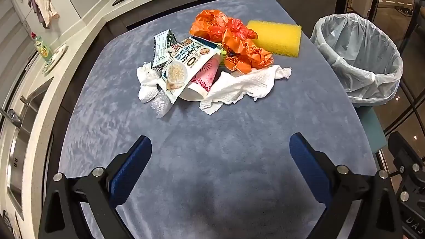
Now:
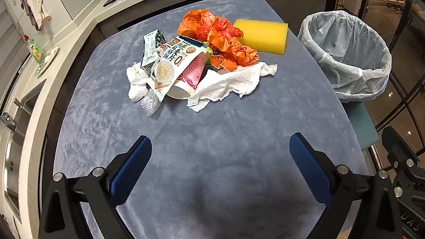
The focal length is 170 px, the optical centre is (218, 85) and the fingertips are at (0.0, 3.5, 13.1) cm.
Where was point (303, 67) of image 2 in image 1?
[317, 71]
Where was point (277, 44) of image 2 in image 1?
[290, 47]
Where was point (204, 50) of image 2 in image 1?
[218, 52]
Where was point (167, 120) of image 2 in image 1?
[178, 122]
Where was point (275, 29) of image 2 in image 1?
[288, 32]
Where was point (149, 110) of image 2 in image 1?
[160, 112]
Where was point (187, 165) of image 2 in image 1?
[197, 169]
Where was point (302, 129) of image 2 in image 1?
[315, 133]
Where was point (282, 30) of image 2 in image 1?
[296, 33]
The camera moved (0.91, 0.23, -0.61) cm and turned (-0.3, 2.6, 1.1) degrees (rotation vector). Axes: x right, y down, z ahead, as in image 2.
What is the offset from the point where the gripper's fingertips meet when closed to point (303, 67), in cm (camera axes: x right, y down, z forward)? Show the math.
Match in image 1: (317, 71)
Lens distortion: too large to triangulate
Depth ≈ 28.3 cm
Right of the camera ≈ 15.6 cm
Down from the camera ≈ -3.3 cm
Offset = (right, down, depth) - fingertips = (15.6, -3.3, 28.3) - (0.0, 3.5, 13.1) = (15.6, -6.8, 15.2) cm
Between the fingers? no
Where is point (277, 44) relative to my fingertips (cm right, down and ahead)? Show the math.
Match in image 1: (290, 47)
Lens distortion: small
Corrected for the turn = (290, 47) rotated by (0.3, -2.6, -1.1) degrees = (280, 45)
Parallax in x = 280 - 277 = 3 px, too small to triangulate
Depth ≈ 30.2 cm
Right of the camera ≈ 11.0 cm
Down from the camera ≈ -7.7 cm
Offset = (right, down, depth) - fingertips = (11.0, -7.7, 30.2) - (0.0, 3.5, 13.1) = (11.0, -11.2, 17.1) cm
Between the fingers? no
